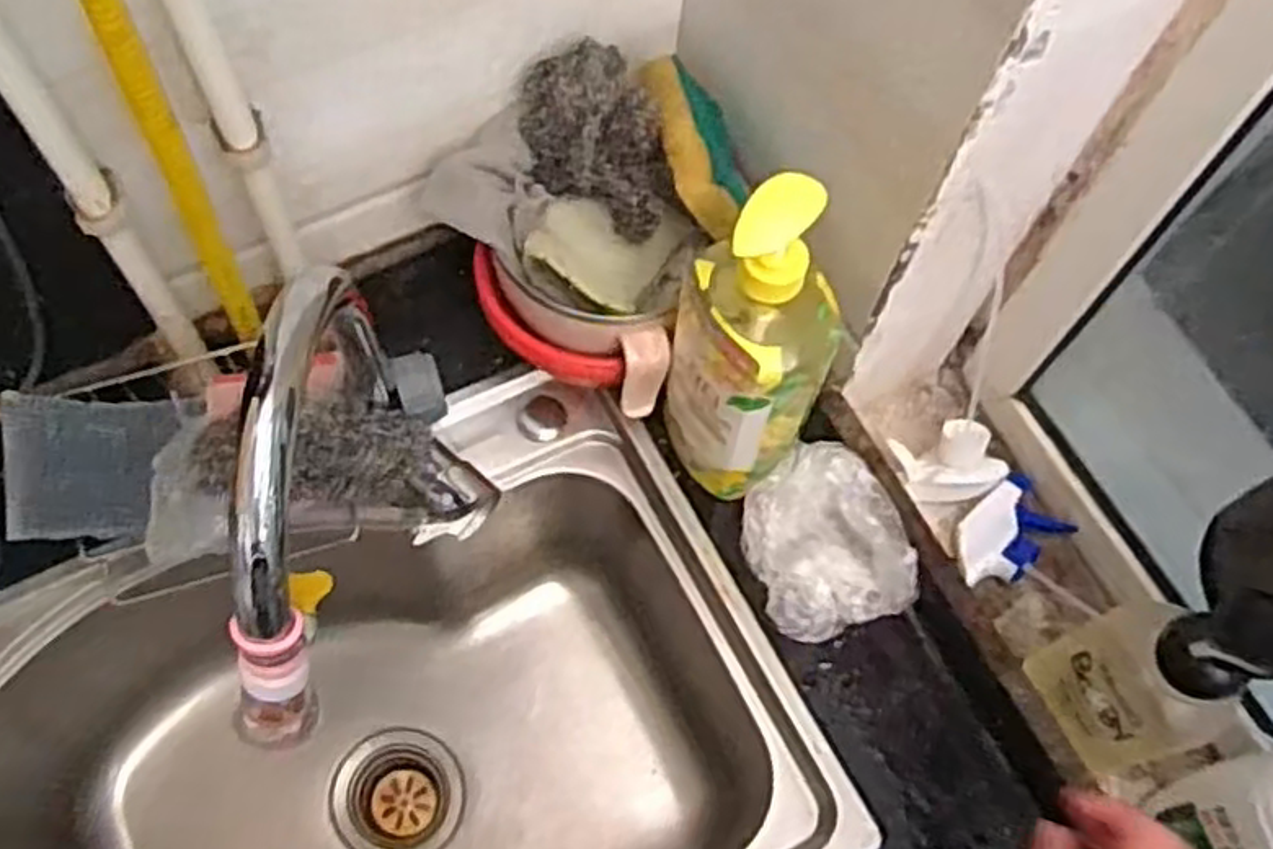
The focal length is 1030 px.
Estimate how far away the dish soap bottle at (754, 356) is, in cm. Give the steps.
Opposite edges: (781, 173), (735, 500)
Real span: about 20.1 cm
Apparent span = sqrt((781 - 735)^2 + (500 - 173)^2) = 330 px
Depth = focal length * real span / apparent span = 1030 * 20.1 / 330 = 62.7 cm
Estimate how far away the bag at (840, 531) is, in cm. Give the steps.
Opposite edges: (798, 443), (870, 621)
Real span: about 13.0 cm
Apparent span = sqrt((870 - 798)^2 + (621 - 443)^2) = 192 px
Depth = focal length * real span / apparent span = 1030 * 13.0 / 192 = 69.7 cm
